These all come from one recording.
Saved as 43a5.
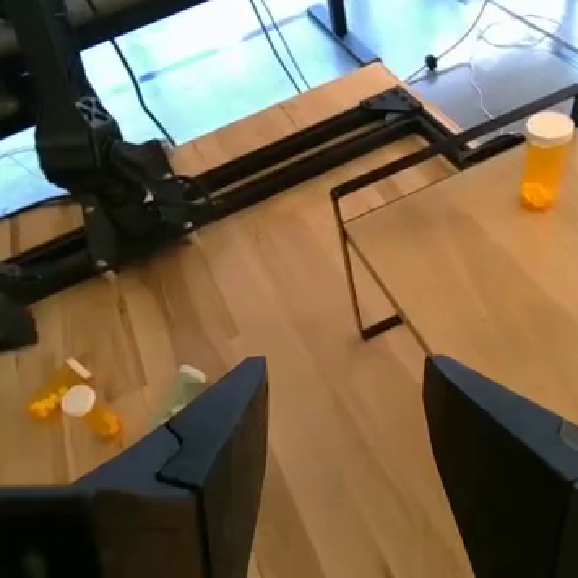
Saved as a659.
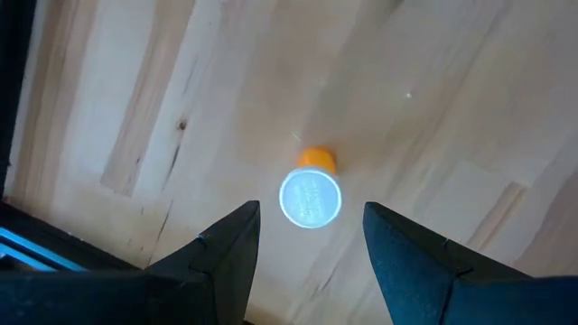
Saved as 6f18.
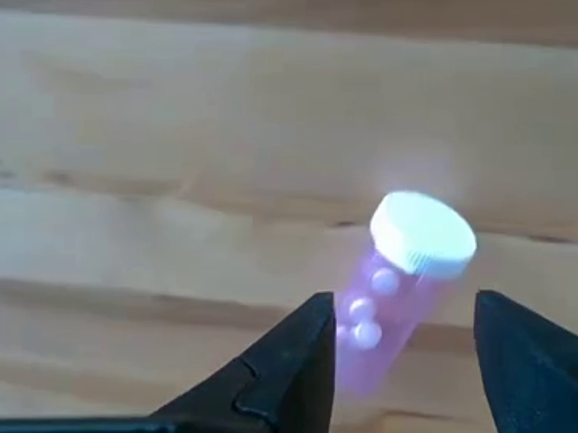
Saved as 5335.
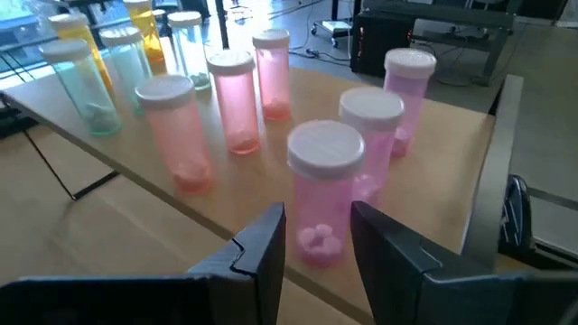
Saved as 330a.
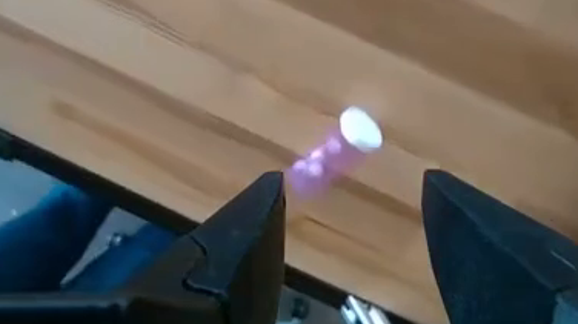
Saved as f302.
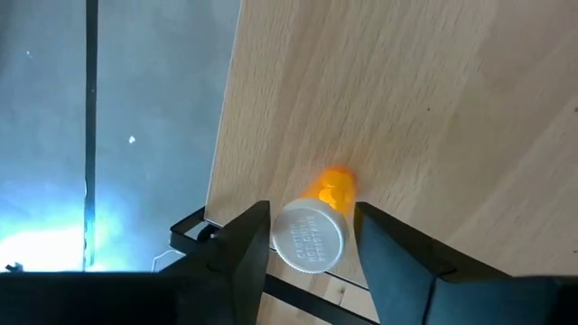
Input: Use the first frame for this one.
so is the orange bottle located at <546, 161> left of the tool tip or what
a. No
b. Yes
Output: a
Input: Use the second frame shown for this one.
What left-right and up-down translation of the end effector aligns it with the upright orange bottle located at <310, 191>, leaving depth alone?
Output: Left: 0.2 centimeters / up: 0.2 centimeters
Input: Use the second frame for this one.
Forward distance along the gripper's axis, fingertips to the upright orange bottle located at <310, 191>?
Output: 1.7 centimeters
